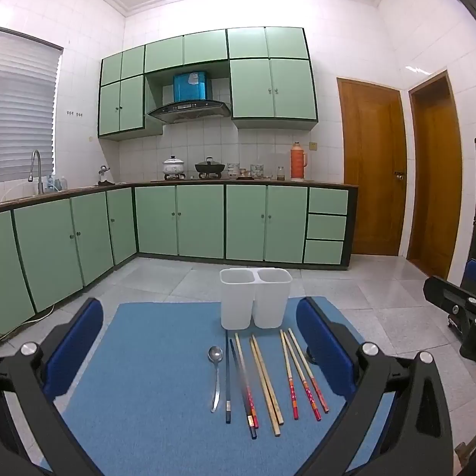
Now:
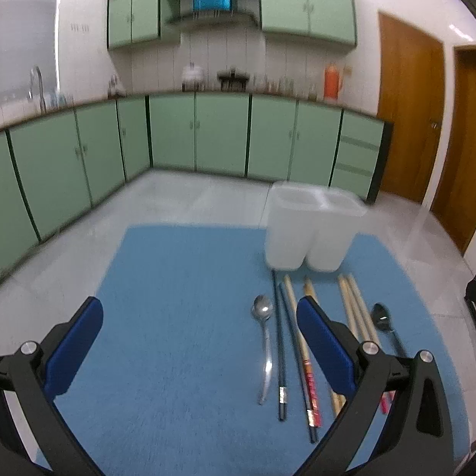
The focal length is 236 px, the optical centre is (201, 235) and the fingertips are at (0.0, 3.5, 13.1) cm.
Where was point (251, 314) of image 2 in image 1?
[207, 358]
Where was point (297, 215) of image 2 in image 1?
[235, 289]
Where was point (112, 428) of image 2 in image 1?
[108, 426]
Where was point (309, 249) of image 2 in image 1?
[252, 313]
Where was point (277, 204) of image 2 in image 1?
[223, 282]
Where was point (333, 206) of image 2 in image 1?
[265, 279]
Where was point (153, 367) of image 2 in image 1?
[137, 390]
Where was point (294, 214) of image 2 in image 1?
[233, 289]
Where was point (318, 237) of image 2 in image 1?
[257, 304]
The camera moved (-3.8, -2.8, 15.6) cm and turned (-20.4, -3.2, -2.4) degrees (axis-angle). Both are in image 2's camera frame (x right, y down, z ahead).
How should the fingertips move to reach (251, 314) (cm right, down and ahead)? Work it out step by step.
In image 1: (207, 358)
Lens distortion: too large to triangulate
Depth ~ 29.9 cm
Right of the camera ~ 6.8 cm
Down from the camera ~ 10.6 cm
From the fingertips = (right, down, depth) - fingertips = (6.8, 10.6, 29.9) - (0.0, 3.5, 13.1) = (6.8, 7.1, 16.8) cm
Would closing now pinch that exact spot? no
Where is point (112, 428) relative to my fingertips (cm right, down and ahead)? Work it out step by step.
In image 1: (108, 426)
Lens distortion: too large to triangulate
Depth ~ 17.0 cm
Right of the camera ~ -9.1 cm
Down from the camera ~ 19.9 cm
From the fingertips = (right, down, depth) - fingertips = (-9.1, 19.9, 17.0) - (0.0, 3.5, 13.1) = (-9.1, 16.4, 3.9) cm
Would closing now pinch that exact spot? no
